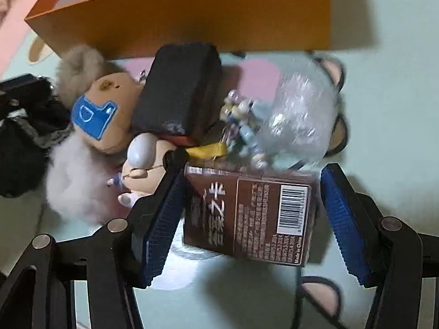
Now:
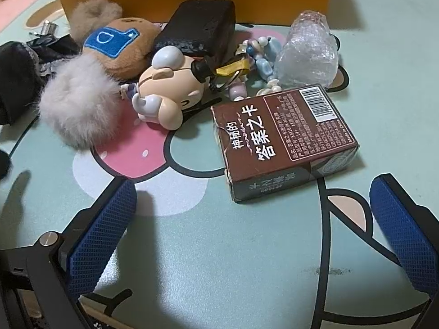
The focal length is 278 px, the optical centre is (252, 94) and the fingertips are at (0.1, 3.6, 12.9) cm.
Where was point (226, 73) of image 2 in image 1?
[204, 154]
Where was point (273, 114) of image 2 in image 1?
[238, 205]
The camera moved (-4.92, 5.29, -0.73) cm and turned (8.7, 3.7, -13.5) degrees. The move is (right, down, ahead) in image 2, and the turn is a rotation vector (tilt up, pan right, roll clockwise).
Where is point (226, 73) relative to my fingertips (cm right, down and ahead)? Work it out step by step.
In image 1: (204, 154)
Lens distortion: small
Without the rotation = (204, 154) rotated by (-8.7, -3.7, 13.5) degrees = (164, 185)
Parallax in y = 185 - 73 = 112 px
Pixels from centre = 185 - 94 = 91 px
Depth = (focal length * move down - pixels from centre * move ahead) / parallax = (278 * 5.29 - 91 * (-0.73)) / 112 = (1470.62 - (-66.43)) / 112 = 1537.05 / 112 = 13.7 cm
Right of the camera = (x - centre x) * depth / focal length = (226 - 252) * 13.7 / 278 = -1.3 cm
Down from the camera = (y - centre y) * depth / focal length = (73 - 94) * 13.7 / 278 = -1.0 cm
From the fingertips = (right, down, depth) - fingertips = (-1.3, -1.0, 13.7) - (0.1, 3.6, 12.9) = (-1.4, -4.6, 0.8) cm
Between the fingers? no
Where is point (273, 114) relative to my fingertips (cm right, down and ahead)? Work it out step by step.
In image 1: (238, 205)
Lens distortion: small
Without the rotation = (238, 205) rotated by (-8.7, -3.7, 13.5) degrees = (185, 249)
Parallax in y = 249 - 114 = 135 px
Pixels from centre = 249 - 94 = 155 px
Depth = (focal length * move down - pixels from centre * move ahead) / parallax = (278 * 5.29 - 155 * (-0.73)) / 135 = (1470.62 - (-113.15)) / 135 = 1583.77 / 135 = 11.7 cm
Right of the camera = (x - centre x) * depth / focal length = (273 - 252) * 11.7 / 278 = 0.9 cm
Down from the camera = (y - centre y) * depth / focal length = (114 - 94) * 11.7 / 278 = 0.8 cm
From the fingertips = (right, down, depth) - fingertips = (0.9, 0.8, 11.7) - (0.1, 3.6, 12.9) = (0.8, -2.8, -1.2) cm
Between the fingers? no
